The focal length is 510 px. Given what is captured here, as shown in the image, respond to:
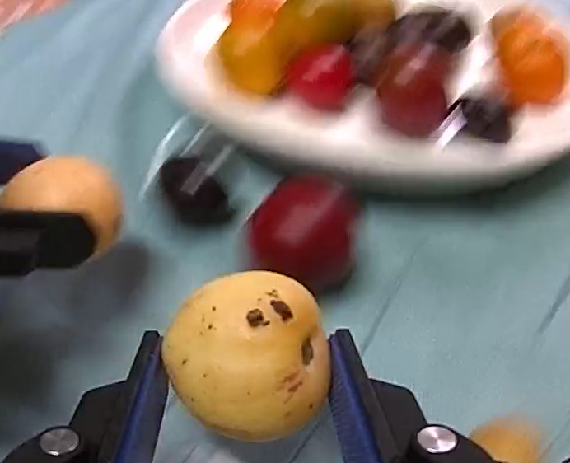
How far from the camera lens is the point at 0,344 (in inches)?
6.57

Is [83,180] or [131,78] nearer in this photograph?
[83,180]

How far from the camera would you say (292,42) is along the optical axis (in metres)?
0.24

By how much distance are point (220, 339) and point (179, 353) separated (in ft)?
0.04

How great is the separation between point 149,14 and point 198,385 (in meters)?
0.32

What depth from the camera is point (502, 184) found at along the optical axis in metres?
0.22

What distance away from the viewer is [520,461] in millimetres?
117

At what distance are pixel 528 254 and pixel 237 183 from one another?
0.416 ft

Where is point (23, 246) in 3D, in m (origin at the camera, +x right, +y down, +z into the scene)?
(-0.067, 0.004, 0.118)

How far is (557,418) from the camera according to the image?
14.2cm

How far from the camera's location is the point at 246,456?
0.14m

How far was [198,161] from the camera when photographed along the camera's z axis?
20.0 centimetres

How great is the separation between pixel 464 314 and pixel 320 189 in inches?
2.67

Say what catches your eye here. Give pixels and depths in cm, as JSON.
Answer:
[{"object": "tan fruit", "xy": [77, 190], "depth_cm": 14.7}, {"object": "spotted yellow fruit", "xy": [247, 367], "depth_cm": 9.9}, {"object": "blue tablecloth", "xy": [464, 273], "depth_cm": 18.3}]

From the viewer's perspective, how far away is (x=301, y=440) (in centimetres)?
14.7

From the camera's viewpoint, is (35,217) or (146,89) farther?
(146,89)

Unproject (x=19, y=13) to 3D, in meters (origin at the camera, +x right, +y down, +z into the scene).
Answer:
(-0.239, -0.198, 0.383)

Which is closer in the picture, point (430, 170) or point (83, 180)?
point (83, 180)
